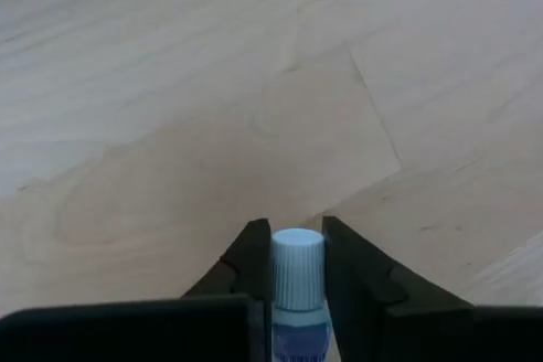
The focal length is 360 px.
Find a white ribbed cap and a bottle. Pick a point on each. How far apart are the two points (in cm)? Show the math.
White ribbed cap: at (297, 242), depth ≈ 9.3 cm
Bottle: at (301, 317), depth ≈ 9.1 cm
Difference across the image ≈ 1.9 cm
Depth difference = 9.3 − 9.1 = 0.2 cm
Distance = √(difference across the image² + depth difference²) = √(1.9² + 0.2²) = 1.9 cm
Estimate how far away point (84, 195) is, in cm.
10.7
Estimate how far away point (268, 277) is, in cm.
7.1
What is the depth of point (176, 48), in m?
0.112
